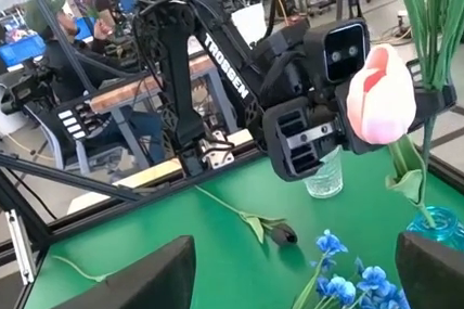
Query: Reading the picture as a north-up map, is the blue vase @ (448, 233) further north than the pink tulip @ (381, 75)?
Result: No
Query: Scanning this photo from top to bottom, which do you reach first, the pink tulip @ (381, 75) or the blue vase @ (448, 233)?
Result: The pink tulip
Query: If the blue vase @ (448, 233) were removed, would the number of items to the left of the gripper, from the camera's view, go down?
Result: No
